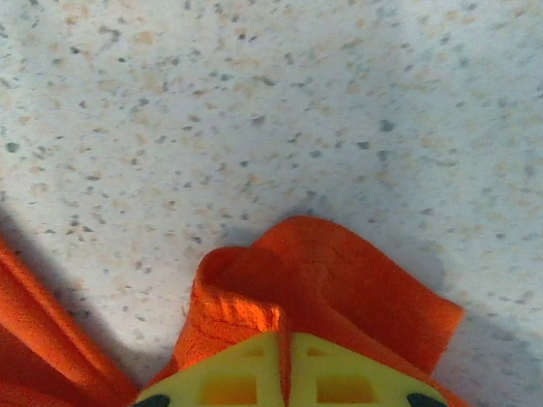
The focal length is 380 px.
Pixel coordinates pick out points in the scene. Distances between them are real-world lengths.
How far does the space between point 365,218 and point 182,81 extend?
0.067 m

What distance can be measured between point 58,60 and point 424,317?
13.2cm

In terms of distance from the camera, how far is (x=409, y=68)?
11.1 centimetres

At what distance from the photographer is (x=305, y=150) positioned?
4.45 inches

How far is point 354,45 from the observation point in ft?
0.361

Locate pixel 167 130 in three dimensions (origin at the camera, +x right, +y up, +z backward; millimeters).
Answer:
(-30, 21, -111)

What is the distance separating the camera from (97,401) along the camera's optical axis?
0.115 m

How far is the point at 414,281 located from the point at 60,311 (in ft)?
0.355

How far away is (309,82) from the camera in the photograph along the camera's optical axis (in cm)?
11.1

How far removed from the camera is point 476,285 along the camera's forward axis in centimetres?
11.9

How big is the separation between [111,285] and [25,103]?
0.191 feet

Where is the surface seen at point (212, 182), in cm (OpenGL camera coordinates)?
(-1.7, 0.6, -11.3)

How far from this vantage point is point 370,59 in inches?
4.35

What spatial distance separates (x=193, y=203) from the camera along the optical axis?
0.114 metres

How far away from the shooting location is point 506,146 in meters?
0.114

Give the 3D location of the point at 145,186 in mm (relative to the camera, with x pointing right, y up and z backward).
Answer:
(-37, 5, -113)

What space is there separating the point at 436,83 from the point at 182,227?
8.7 cm

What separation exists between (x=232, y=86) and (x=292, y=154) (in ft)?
0.086
